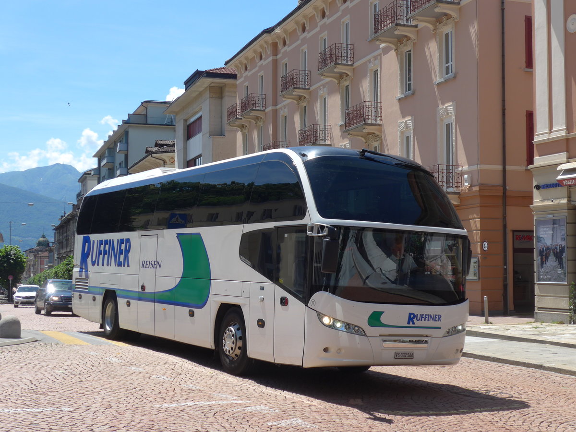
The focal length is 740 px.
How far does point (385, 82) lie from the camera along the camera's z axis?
31469mm

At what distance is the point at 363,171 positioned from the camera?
33.2 feet

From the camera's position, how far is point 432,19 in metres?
28.0

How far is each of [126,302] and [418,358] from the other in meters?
7.97

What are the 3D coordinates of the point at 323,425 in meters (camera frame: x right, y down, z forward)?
(0.36, 2.10, 7.38)

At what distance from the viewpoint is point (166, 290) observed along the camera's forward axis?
1385 centimetres

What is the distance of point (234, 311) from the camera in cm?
1139

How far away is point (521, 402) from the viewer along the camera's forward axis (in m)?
9.29

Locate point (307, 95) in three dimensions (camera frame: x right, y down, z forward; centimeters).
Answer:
(105, -637, 3888)

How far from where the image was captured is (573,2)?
69.9ft

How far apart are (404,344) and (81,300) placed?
11.2 metres

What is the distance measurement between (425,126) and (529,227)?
5.47 meters

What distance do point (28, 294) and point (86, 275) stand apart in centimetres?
4186

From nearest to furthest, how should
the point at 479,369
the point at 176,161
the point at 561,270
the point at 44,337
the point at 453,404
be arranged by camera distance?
1. the point at 453,404
2. the point at 479,369
3. the point at 44,337
4. the point at 561,270
5. the point at 176,161

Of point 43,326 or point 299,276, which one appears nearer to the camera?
point 299,276

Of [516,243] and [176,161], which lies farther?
[176,161]

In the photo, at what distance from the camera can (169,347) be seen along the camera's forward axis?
15.5m

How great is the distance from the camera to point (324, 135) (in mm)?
36594

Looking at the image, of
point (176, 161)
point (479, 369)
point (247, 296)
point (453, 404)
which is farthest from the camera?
point (176, 161)

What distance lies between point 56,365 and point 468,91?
62.7ft

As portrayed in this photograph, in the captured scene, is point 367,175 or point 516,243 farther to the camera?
point 516,243

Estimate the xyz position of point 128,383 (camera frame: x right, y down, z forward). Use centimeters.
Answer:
(-210, 220, 967)

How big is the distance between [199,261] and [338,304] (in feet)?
13.3
